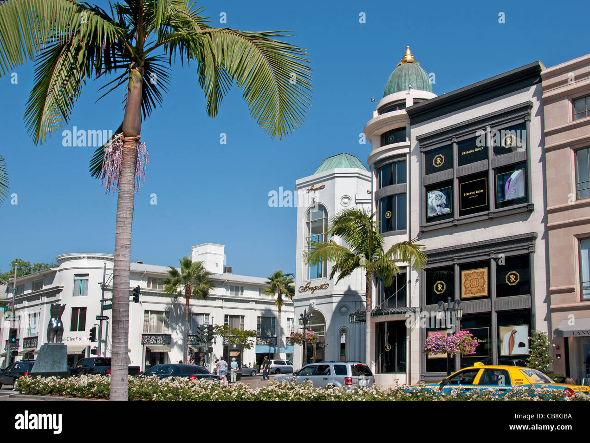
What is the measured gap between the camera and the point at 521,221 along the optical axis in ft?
94.7

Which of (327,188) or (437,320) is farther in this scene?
(327,188)

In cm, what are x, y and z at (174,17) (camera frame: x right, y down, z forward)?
(-194, -328, 927)

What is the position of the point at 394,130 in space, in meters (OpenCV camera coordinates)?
(6.40, -5.86, 37.14)

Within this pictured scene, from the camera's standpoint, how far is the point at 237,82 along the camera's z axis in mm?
9216

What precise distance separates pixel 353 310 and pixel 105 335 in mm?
27843

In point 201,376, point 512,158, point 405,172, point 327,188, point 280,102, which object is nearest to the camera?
point 280,102

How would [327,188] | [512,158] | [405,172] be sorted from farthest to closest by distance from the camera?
[327,188] → [405,172] → [512,158]

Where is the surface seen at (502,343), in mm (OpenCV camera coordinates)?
(10215, 6011, 28404)

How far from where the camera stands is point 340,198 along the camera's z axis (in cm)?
4807

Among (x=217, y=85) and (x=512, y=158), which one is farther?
(x=512, y=158)

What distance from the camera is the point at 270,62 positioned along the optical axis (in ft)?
29.8

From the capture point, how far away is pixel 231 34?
30.5ft

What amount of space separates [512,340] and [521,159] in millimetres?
9004

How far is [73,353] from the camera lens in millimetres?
56844

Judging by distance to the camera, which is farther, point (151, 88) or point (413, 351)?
point (413, 351)

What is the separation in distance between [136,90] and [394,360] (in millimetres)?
27980

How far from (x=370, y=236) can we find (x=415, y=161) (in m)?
8.38

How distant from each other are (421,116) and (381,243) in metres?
10.1

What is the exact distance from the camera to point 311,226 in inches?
1981

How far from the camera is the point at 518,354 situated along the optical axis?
2739cm

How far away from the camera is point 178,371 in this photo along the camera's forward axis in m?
21.7

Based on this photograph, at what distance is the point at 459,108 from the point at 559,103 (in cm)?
605
